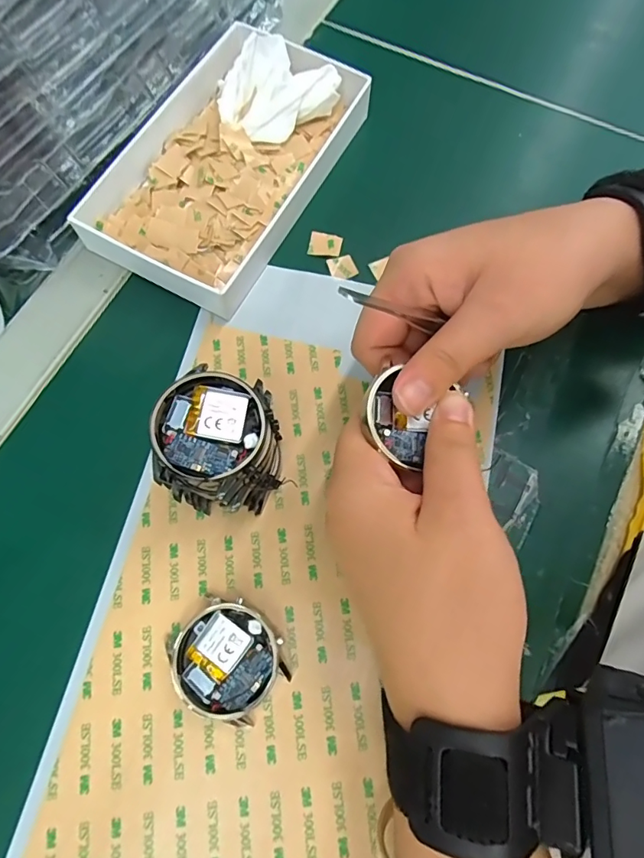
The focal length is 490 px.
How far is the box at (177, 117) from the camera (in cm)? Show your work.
Edge pixels: (302, 46), (144, 279)
Physical span ≈ 16.8 cm
Apparent span = √((302 − 144)² + (279 − 46)²) = 282 px
Depth = focal length × physical span / apparent span = 490 × 16.8 / 282 = 29.2 cm
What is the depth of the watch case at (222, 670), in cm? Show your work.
Edge pixels: (265, 617), (188, 707)
Physical span ≈ 5.2 cm
Apparent span = √((265 − 188)² + (707 − 617)²) = 118 px
Depth = focal length × physical span / apparent span = 490 × 5.2 / 118 = 21.6 cm
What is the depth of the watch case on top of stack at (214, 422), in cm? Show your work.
Edge pixels: (149, 429), (266, 430)
Physical span ≈ 4.7 cm
Apparent span = √((266 − 149)² + (430 − 429)²) = 117 px
Depth = focal length × physical span / apparent span = 490 × 4.7 / 117 = 19.7 cm
